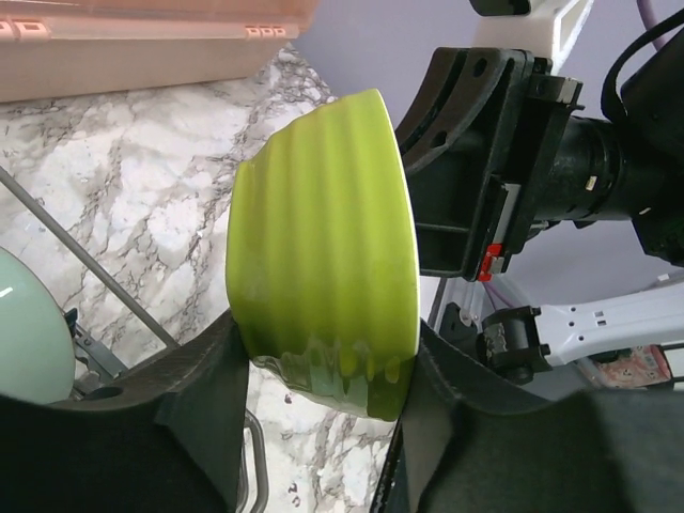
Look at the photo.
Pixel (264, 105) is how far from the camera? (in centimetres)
55.4
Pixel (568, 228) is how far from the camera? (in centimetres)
71.9
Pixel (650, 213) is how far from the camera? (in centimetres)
23.9
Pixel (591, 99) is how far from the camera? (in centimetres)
57.6
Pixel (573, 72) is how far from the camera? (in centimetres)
56.9
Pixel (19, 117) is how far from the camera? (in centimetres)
34.7
